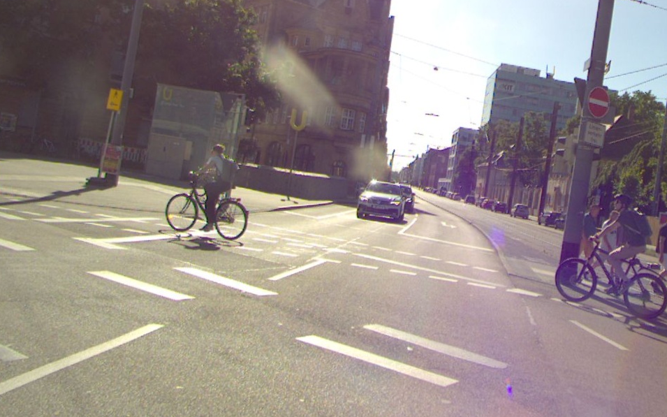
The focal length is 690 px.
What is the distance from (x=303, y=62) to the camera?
68236 mm

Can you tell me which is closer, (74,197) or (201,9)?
(74,197)

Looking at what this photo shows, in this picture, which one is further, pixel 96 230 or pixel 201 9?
pixel 201 9

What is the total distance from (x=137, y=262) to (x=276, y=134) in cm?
6091

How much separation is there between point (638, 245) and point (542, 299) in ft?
5.70

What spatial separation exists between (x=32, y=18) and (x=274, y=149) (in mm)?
34738

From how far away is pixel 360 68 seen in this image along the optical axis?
227 ft

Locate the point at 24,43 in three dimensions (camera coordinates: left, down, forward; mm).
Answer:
(15673, -8253, 38480)

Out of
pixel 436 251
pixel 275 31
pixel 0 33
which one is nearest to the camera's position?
pixel 436 251

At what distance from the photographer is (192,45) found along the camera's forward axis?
4272 cm

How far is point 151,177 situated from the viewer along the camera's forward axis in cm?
3246

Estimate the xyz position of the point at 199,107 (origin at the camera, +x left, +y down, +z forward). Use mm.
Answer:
(6083, -4575, 33451)

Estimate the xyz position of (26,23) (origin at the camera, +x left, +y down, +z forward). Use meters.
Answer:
(17.55, -10.45, 43.32)

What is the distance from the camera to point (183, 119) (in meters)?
33.6

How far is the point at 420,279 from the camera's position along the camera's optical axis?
11.4 metres

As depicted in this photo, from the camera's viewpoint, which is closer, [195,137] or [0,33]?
[195,137]

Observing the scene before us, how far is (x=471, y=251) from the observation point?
1900cm

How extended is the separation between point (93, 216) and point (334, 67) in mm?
55258

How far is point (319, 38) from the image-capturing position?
68.0m

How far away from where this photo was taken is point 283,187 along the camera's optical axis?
37.9 metres

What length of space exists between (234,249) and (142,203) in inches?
351

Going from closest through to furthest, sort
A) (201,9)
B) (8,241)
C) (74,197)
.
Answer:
(8,241), (74,197), (201,9)

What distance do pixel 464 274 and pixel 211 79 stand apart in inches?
1374
